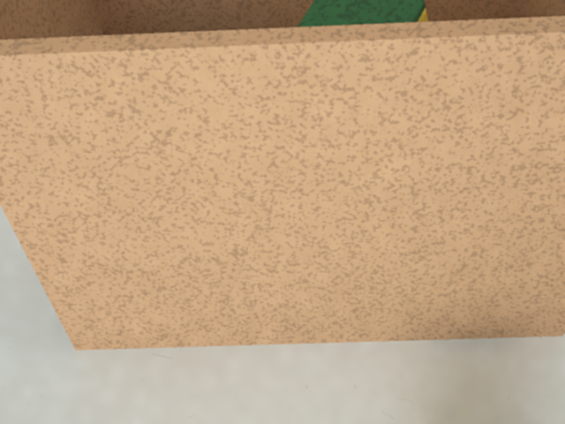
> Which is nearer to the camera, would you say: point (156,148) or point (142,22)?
point (156,148)
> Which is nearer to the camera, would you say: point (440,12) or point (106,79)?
point (106,79)
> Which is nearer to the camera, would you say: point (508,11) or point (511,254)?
point (511,254)
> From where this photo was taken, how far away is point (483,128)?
0.301 m
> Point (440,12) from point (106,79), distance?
0.276 m
